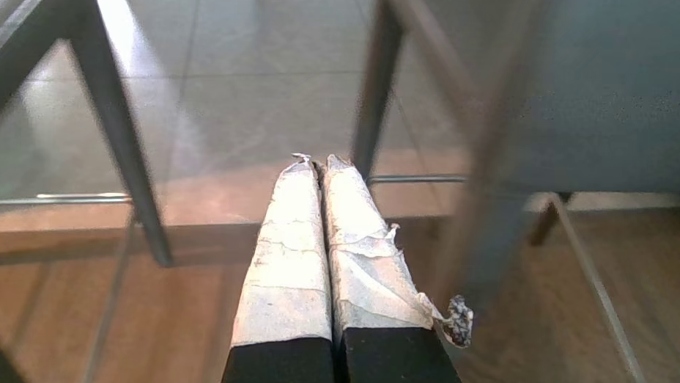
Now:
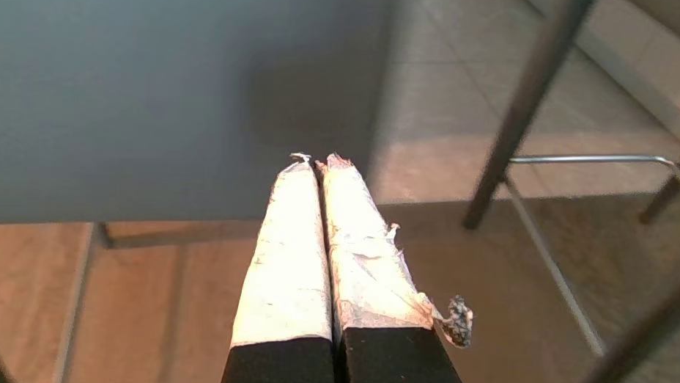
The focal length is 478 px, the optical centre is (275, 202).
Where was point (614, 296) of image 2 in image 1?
[483, 323]
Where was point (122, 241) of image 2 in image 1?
out of view
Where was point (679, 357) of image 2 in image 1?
out of view
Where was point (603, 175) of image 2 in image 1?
hidden
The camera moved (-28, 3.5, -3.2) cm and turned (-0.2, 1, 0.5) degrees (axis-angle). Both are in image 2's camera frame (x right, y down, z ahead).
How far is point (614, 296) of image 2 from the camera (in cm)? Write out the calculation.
In image 1: (483, 323)
Lens distortion: small
With the camera's turn undone = (483, 323) rotated by (0.2, -1, -0.5) degrees = (474, 319)
Disparity in x = 474 - 614 = -140 px
Pixels from centre = 474 - 275 = 199 px
Depth = (focal length * move right - pixels from centre * move ahead) / disparity = (478 * (-28) - 199 * (-3.2)) / (-140) = (-13384 - (-636.8)) / (-140) = -12747.2 / (-140) = 91.1 cm
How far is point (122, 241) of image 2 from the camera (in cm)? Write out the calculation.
In image 1: out of view, so can't triangulate
Depth by eye: about 97.5 cm
